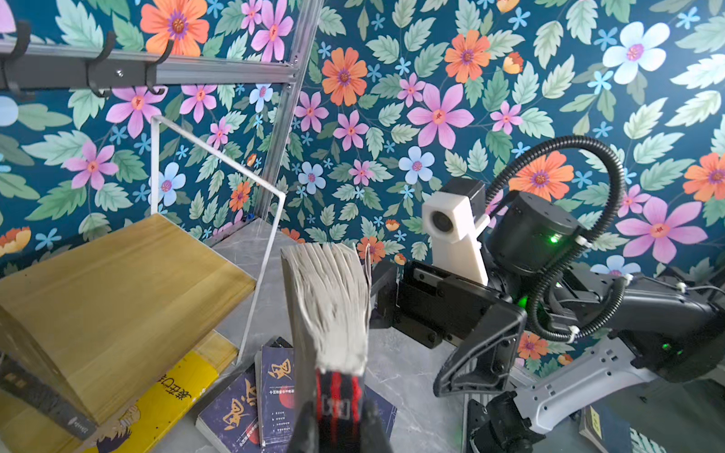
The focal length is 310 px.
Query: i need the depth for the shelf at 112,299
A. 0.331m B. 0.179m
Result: A
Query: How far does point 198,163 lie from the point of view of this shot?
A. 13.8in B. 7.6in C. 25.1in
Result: C
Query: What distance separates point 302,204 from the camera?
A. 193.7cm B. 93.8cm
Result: B
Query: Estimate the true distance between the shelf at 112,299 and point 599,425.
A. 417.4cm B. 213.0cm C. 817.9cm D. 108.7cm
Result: D
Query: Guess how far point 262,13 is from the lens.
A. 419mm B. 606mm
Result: B
